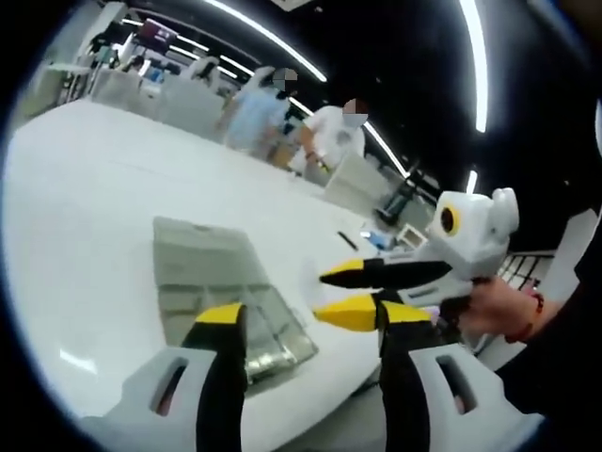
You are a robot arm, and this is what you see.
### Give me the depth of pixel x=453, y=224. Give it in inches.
Roughly 5.3 in from the viewpoint.

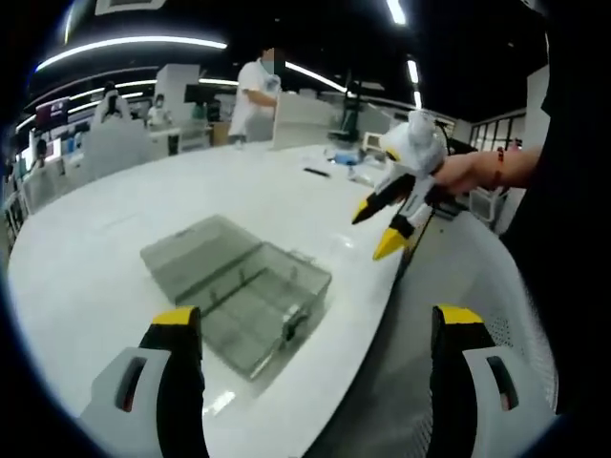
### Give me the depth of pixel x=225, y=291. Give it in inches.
Roughly 9.5 in from the viewpoint.

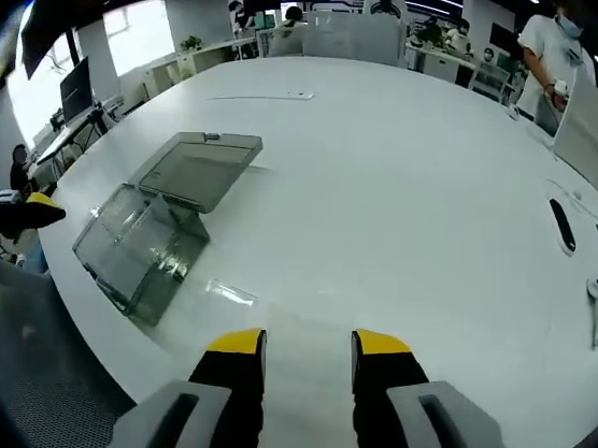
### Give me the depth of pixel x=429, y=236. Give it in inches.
Roughly 8.2 in from the viewpoint.

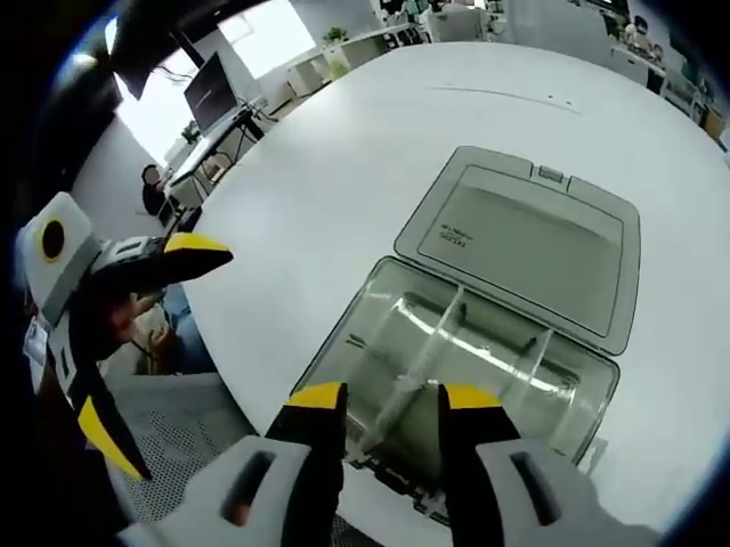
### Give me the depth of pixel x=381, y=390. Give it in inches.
Roughly 6.3 in from the viewpoint.

